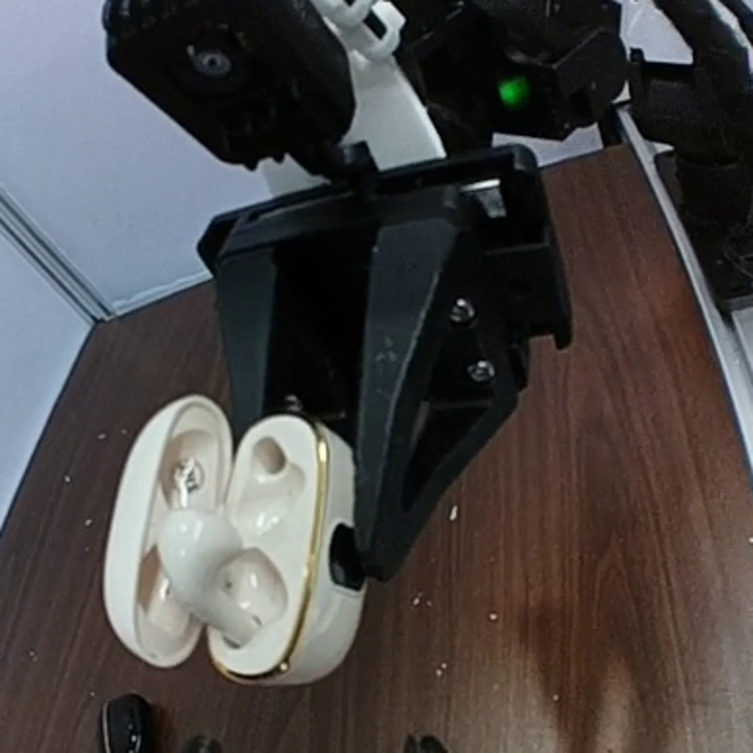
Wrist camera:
Q: Width across the white charging case at x=286, y=486, please.
A: 0.042 m
Q: i need the depth for the lid at x=183, y=451
A: 0.129 m
Q: Judging from the image, how far is the lid at x=183, y=451 from the white charging case at x=286, y=486?
A: 0.022 m
